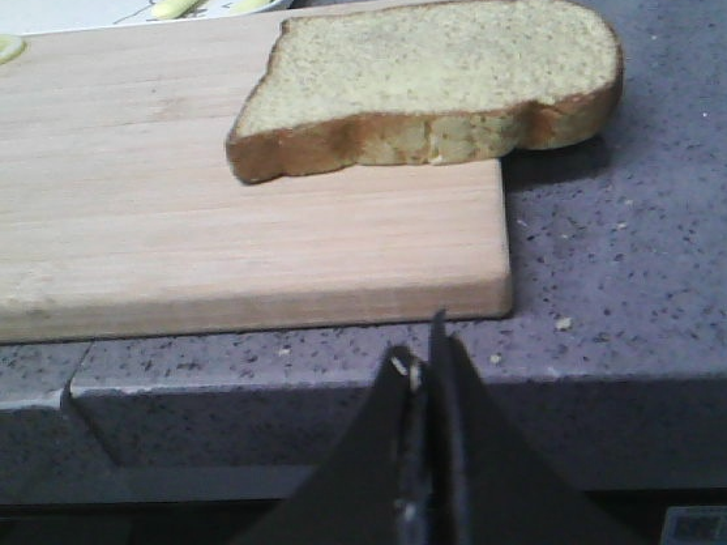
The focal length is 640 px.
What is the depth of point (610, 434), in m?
0.174
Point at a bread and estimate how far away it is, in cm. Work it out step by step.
Pixel: (471, 80)
Edges: (246, 102), (622, 66)
Size in the image = sqrt((622 - 246)^2 + (102 - 66)^2) = 378 px
Actual size: about 13.8 cm
Depth = focal length * actual size / size in the image = 640 * 13.8 / 378 = 23.4 cm
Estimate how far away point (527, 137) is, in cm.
22.2
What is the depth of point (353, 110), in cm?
22.3
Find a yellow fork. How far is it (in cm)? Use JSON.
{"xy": [178, 3], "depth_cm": 43.2}
